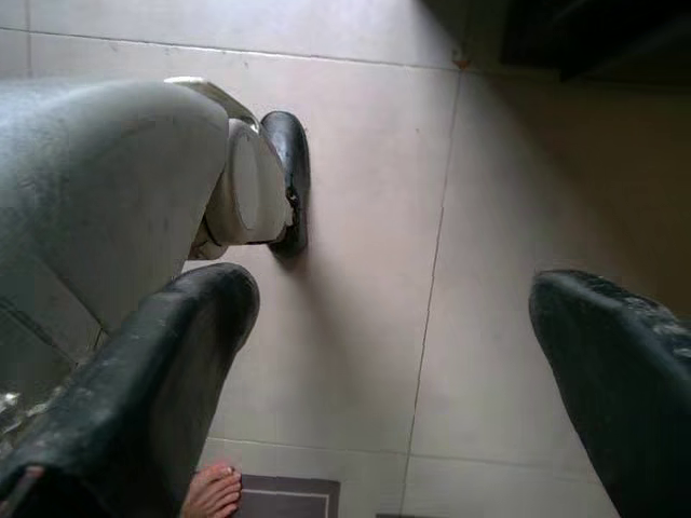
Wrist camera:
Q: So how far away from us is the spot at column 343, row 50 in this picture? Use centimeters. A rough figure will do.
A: 60cm
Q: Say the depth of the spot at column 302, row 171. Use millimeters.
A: 603mm
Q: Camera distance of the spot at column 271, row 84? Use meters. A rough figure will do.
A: 0.62m
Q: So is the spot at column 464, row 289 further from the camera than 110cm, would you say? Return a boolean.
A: false
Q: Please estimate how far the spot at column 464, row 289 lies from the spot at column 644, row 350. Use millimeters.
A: 623mm
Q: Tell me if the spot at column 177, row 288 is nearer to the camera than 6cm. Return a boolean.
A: false
